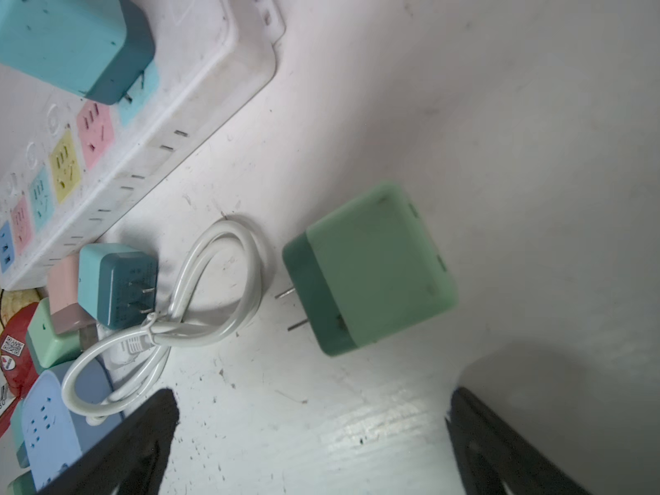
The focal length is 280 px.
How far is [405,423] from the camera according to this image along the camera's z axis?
0.360ft

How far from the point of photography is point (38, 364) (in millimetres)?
202

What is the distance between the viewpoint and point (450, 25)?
9.6 cm

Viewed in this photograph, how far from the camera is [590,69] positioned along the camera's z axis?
82 mm

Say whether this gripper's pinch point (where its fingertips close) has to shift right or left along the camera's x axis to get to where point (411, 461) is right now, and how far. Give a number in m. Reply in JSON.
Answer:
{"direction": "right", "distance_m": 0.038}

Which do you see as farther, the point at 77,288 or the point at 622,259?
the point at 77,288

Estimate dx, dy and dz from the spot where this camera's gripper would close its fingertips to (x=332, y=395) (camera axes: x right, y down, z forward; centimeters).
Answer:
(0.8, 1.2, 2.8)

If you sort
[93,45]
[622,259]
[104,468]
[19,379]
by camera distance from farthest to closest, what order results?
1. [19,379]
2. [93,45]
3. [622,259]
4. [104,468]

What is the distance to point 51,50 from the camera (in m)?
0.098

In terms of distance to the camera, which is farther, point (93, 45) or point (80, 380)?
point (80, 380)

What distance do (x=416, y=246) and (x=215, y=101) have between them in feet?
0.351

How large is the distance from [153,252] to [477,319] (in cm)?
18.3

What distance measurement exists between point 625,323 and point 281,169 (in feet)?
0.413

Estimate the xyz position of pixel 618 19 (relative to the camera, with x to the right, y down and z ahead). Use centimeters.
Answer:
(7.7, -5.8, 7.9)

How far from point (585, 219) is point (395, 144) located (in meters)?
0.060

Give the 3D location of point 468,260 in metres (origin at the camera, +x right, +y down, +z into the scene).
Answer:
(0.047, 0.004, 0.098)

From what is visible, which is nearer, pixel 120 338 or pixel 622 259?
pixel 622 259

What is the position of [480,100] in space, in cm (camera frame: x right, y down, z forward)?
(4.9, -4.5, 9.3)

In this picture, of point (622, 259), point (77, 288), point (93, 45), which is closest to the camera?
point (622, 259)

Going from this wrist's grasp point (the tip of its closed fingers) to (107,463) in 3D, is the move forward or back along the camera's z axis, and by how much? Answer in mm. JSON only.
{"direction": "back", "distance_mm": 33}

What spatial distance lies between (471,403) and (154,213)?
18.9 cm

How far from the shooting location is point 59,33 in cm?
9.4

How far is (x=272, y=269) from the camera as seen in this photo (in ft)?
0.436

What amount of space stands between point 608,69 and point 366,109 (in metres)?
0.068

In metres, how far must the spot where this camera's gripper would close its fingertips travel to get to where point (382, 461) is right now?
0.046

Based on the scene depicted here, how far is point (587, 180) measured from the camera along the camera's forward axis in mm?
84

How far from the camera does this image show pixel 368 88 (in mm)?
109
